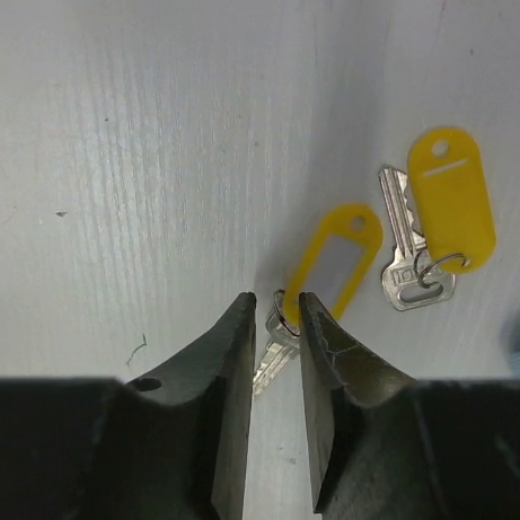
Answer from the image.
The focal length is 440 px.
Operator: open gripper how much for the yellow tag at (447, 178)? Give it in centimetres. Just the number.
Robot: 2.2
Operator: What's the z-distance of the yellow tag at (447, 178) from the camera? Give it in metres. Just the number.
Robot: 0.137
